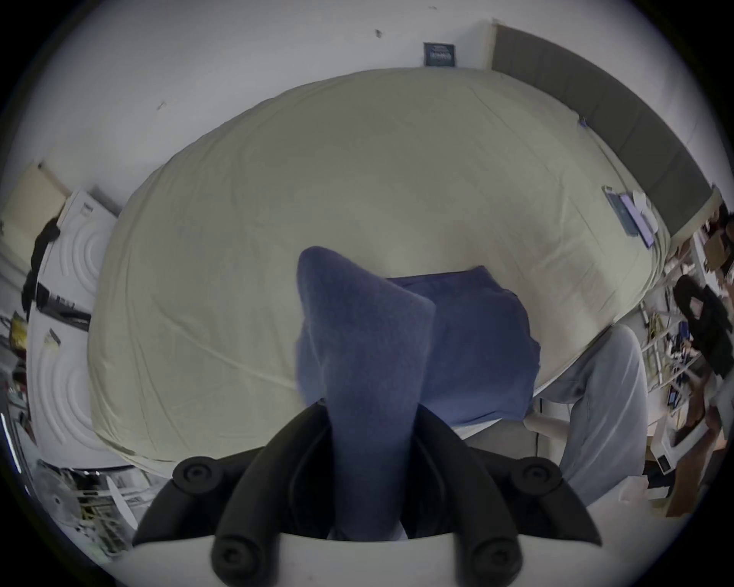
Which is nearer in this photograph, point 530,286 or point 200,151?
point 530,286

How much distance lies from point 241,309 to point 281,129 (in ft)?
1.461

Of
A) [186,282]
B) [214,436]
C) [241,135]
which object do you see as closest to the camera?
[214,436]

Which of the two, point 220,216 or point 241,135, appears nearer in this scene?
point 220,216

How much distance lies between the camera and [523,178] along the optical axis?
0.280m

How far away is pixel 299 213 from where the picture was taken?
0.301 m

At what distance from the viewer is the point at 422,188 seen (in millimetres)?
289

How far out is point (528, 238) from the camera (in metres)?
0.248

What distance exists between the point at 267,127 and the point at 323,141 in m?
0.238

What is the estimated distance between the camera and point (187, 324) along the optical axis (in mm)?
274

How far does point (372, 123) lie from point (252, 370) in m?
0.489

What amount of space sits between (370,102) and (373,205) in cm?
36.0

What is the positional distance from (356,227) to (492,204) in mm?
205

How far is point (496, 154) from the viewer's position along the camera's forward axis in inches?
11.83

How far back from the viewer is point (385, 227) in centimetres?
27.6

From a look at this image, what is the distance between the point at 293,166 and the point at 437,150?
10.24 inches

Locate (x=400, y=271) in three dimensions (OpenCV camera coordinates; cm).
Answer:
(3.9, -2.8, 25.5)

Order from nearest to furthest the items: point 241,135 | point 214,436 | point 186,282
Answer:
point 214,436 < point 186,282 < point 241,135

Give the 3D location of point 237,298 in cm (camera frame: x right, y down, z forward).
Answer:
(-18.3, 0.6, 27.3)

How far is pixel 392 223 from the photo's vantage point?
0.276m

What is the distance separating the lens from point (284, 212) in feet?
1.005

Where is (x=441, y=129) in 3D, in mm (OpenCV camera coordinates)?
(147, -326, 332)

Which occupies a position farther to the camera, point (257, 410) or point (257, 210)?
point (257, 210)
